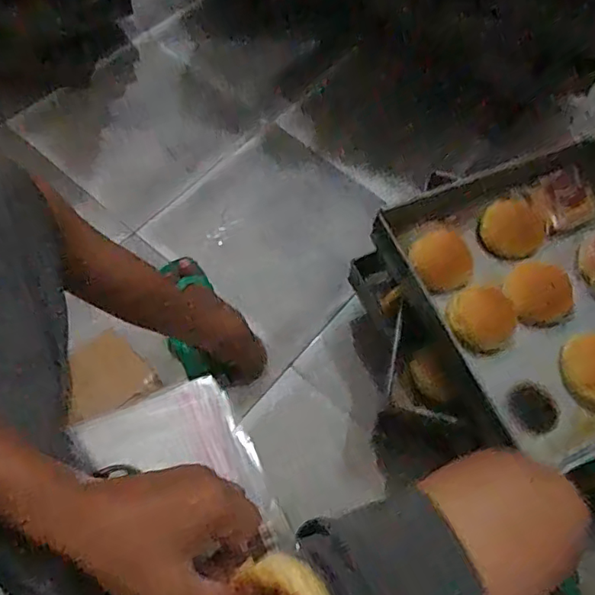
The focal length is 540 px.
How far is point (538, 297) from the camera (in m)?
0.756
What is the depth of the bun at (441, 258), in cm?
77.9
